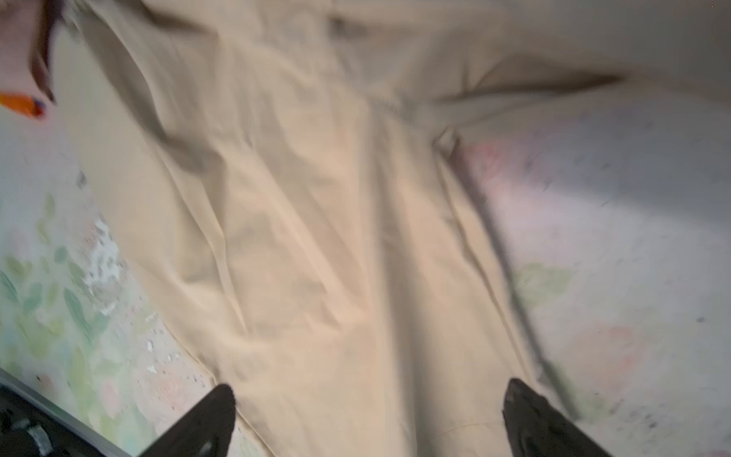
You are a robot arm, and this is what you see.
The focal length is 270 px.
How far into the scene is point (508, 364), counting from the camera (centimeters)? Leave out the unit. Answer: 20
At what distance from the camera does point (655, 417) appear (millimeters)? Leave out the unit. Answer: 179
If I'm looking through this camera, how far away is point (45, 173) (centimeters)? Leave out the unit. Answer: 31
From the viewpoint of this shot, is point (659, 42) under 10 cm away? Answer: Nope
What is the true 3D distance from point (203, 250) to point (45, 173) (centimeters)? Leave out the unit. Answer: 22
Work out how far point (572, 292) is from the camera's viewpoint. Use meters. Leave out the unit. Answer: 0.19
